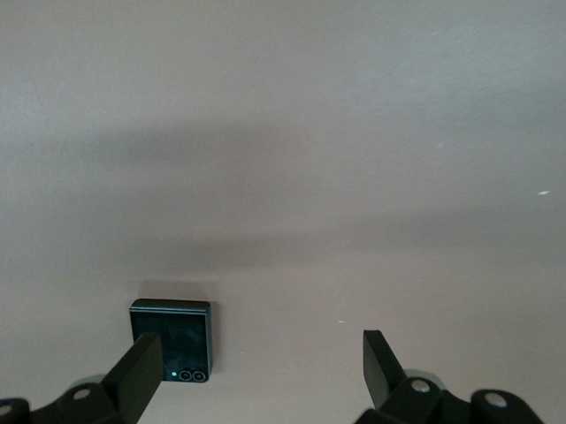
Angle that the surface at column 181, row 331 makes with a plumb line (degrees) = 89 degrees
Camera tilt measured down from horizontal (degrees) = 73 degrees
